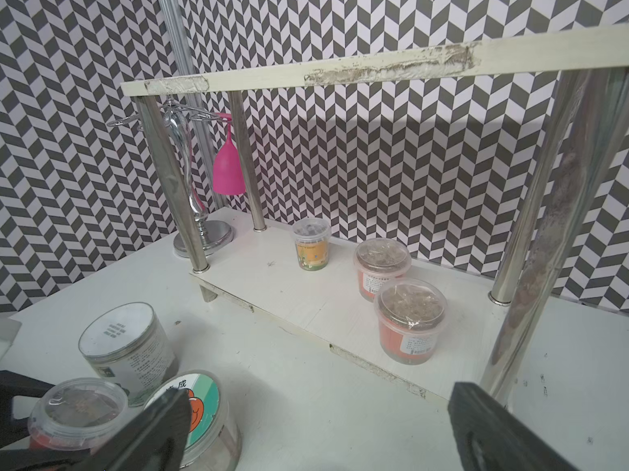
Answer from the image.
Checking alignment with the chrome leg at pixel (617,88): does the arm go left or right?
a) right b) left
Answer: a) right
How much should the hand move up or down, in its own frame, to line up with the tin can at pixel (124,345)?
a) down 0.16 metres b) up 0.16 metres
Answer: a) down 0.16 metres
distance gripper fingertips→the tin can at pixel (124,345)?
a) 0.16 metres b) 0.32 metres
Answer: b) 0.32 metres
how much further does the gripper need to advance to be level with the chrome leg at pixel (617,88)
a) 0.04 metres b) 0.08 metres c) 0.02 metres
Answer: b) 0.08 metres
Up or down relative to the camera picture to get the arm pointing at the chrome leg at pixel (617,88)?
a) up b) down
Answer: a) up
